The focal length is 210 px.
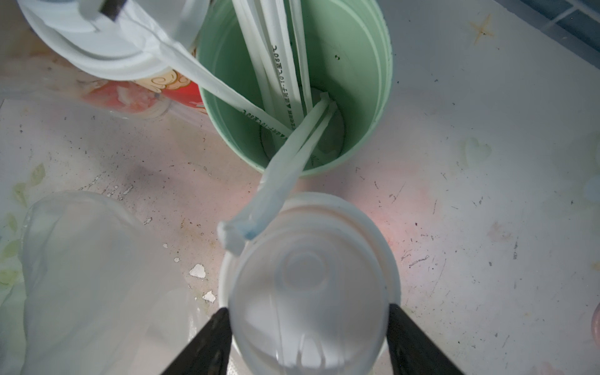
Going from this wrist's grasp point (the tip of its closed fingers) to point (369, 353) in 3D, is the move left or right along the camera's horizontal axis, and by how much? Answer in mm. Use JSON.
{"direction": "right", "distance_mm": 26}

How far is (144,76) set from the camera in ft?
0.350

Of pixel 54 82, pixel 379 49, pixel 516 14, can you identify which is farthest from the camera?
pixel 516 14

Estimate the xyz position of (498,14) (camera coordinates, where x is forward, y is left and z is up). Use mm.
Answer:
(260, -242, 209)

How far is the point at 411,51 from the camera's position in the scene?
0.264 metres

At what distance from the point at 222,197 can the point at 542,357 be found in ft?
1.555

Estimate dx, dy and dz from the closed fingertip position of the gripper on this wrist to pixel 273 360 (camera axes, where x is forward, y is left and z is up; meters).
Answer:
(-0.014, 0.012, -0.009)

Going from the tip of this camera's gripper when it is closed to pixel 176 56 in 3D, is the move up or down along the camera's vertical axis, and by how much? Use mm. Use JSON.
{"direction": "up", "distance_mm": 107}

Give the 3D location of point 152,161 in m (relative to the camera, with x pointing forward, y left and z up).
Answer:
(0.273, 0.196, 0.040)

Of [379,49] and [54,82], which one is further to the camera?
[54,82]

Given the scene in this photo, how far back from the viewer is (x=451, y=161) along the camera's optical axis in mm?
271

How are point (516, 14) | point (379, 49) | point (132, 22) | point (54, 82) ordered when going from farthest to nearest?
point (516, 14)
point (54, 82)
point (379, 49)
point (132, 22)

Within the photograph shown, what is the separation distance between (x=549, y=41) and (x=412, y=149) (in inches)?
8.18

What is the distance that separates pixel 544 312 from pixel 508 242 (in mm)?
103

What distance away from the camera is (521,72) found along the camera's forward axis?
26.4 centimetres

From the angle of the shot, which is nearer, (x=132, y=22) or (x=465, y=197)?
(x=132, y=22)

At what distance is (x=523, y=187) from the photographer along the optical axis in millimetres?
272

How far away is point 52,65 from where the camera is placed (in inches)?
5.73

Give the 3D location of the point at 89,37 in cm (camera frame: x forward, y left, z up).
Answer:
(9.0, 9.1, 6.2)

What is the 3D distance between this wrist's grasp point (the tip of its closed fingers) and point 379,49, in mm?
138

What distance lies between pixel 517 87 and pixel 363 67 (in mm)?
257

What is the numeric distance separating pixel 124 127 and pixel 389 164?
34.5 centimetres

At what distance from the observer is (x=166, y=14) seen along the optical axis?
88 mm

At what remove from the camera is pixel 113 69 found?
100mm

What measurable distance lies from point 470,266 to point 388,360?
6.13 inches

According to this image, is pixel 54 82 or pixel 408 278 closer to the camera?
pixel 54 82

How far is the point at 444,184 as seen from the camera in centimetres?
27.2
